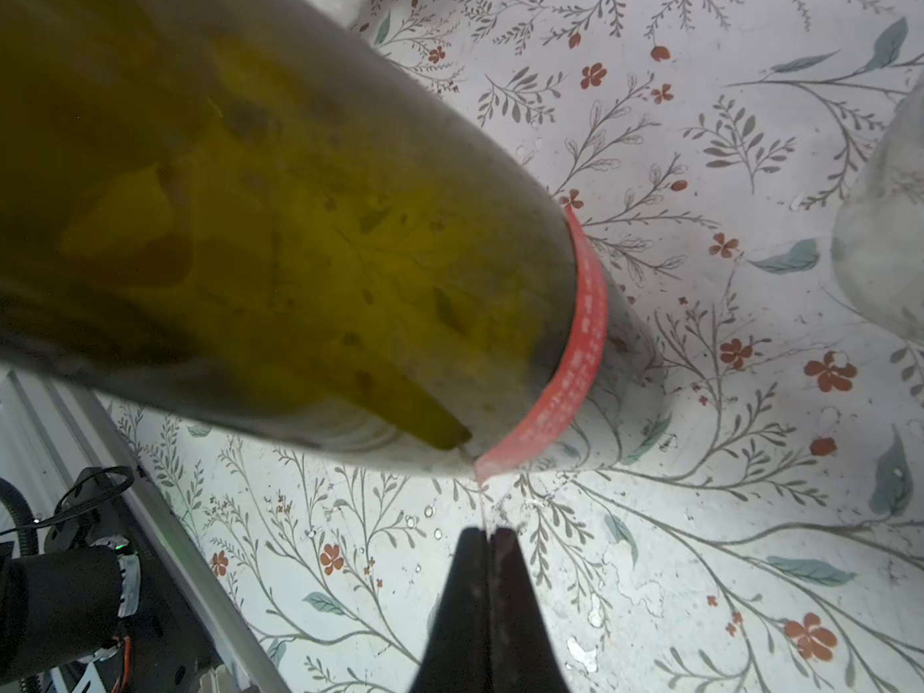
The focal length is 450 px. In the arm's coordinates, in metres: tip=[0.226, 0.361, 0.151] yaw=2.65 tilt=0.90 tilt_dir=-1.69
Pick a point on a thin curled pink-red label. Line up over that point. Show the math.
Thin curled pink-red label: pixel (501, 462)
Going straight down, the gripper lands at: (612, 516)
Gap right in the image ≈ 0.000 m
Gap up in the image ≈ 0.018 m
Image right, in the arm's axes = (cos(yaw), sin(yaw)) = (cos(2.65), sin(2.65)) = (-0.882, 0.472)
Image up, in the arm's axes = (-sin(yaw), cos(yaw)) = (-0.472, -0.882)
Move = gap right × image right + gap up × image up = 0.000 × (-0.882, 0.472) + 0.018 × (-0.472, -0.882) = (-0.008, -0.016) m
Target = tip + move = (0.226, 0.361) + (-0.008, -0.016) = (0.218, 0.345) m
Length of the move = √((-0.008)² + (-0.016)²) = 0.018 m
Already lined up (within 0.02 m)? 0.018 < 0.02, so yes
